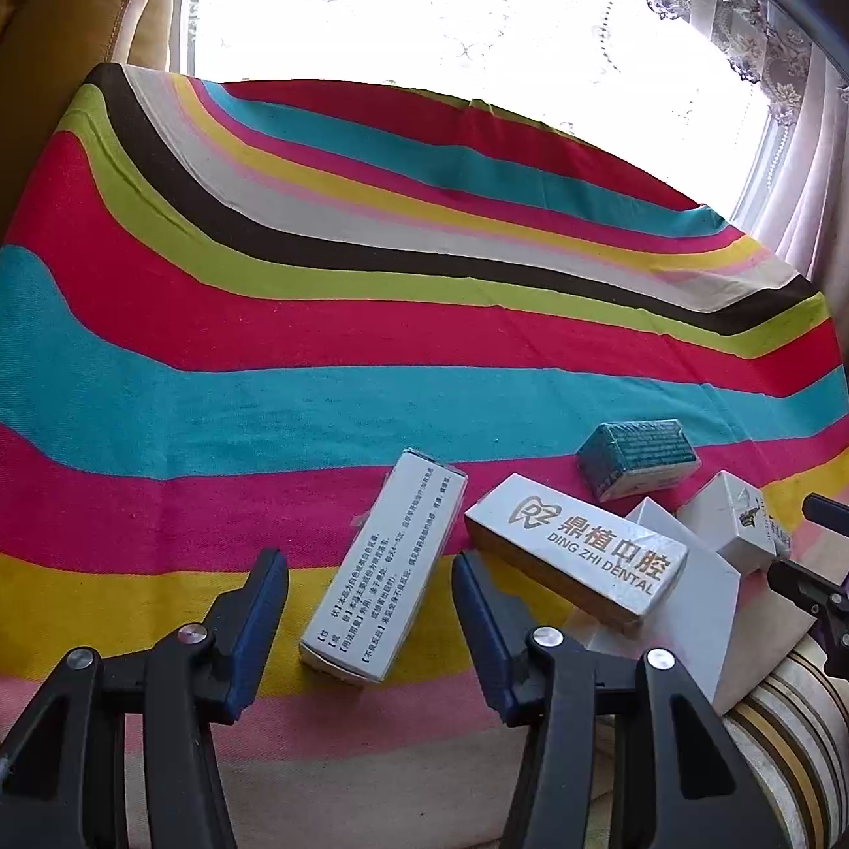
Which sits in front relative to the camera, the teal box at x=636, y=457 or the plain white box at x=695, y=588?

the plain white box

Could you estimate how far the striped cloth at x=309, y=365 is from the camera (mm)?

203 millimetres

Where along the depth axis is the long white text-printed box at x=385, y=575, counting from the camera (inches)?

4.2 inches

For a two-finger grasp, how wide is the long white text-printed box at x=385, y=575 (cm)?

2.3 centimetres

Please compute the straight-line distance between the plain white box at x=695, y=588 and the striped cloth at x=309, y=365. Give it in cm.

20.4 centimetres

